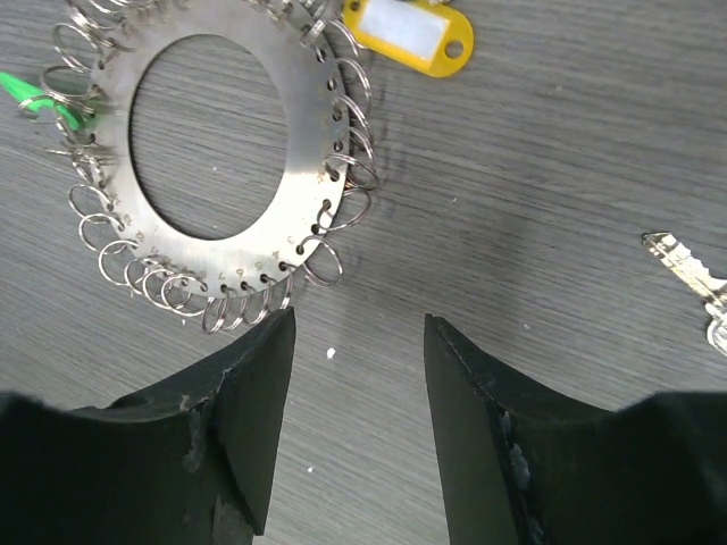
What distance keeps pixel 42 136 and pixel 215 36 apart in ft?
0.39

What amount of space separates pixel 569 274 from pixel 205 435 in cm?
13.0

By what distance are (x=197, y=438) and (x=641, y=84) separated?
0.507 feet

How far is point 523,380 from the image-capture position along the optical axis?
3.55 inches

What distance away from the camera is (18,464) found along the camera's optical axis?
0.121 feet

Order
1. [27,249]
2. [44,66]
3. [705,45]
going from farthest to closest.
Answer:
[27,249] → [44,66] → [705,45]

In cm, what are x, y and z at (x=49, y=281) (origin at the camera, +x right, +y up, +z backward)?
(-17.8, -0.5, -24.8)

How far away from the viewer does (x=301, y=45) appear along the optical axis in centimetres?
16.9

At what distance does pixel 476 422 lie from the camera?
81 millimetres

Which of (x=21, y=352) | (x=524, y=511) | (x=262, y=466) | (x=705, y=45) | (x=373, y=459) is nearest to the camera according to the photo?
(x=524, y=511)

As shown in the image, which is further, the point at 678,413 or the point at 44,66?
the point at 44,66

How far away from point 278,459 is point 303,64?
177mm

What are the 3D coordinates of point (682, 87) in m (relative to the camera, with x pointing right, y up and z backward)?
(0.095, 0.055, -0.133)

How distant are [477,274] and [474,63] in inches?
2.90

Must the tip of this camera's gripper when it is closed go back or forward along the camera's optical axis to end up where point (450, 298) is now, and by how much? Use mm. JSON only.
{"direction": "forward", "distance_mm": 21}

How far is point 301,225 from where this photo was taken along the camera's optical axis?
0.601 feet

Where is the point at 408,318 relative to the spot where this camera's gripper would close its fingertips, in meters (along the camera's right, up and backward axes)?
(0.020, 0.000, -0.028)

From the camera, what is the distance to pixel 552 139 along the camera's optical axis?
0.483ft

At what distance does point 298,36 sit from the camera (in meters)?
0.17

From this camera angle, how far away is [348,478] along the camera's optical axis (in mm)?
203

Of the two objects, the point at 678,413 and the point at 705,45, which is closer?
the point at 678,413

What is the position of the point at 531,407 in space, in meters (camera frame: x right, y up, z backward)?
(0.027, -0.022, -0.072)

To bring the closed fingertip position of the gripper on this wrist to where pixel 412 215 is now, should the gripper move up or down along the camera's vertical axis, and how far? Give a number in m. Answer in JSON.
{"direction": "up", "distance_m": 0.040}

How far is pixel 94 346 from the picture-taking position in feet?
0.81

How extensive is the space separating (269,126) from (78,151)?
10.8 cm

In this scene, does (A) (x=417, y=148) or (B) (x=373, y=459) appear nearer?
(A) (x=417, y=148)

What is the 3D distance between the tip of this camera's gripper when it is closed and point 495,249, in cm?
5.8
